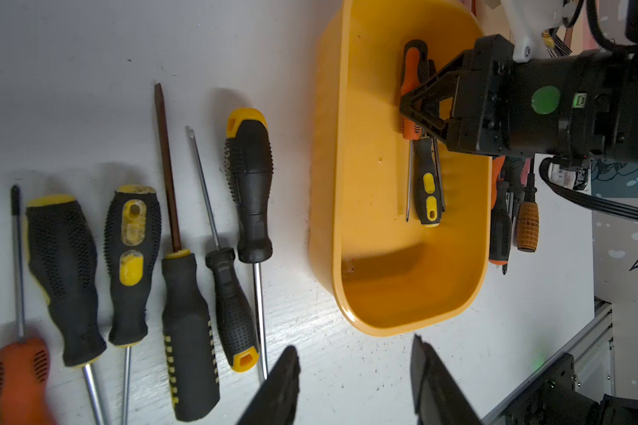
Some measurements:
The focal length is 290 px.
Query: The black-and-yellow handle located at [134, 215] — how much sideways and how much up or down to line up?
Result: Left 117 millimetres, up 8 millimetres
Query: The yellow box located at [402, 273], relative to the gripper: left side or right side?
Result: Right
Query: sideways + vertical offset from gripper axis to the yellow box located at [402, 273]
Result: Right 46 millimetres, down 109 millimetres
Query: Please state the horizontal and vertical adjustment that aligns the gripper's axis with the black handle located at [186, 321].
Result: Left 98 millimetres, down 51 millimetres
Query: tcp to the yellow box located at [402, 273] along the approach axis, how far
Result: About 160 millimetres
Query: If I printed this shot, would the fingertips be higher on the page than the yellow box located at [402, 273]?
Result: No
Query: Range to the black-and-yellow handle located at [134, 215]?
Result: About 154 millimetres
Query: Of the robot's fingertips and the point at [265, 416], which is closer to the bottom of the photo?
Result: The point at [265, 416]
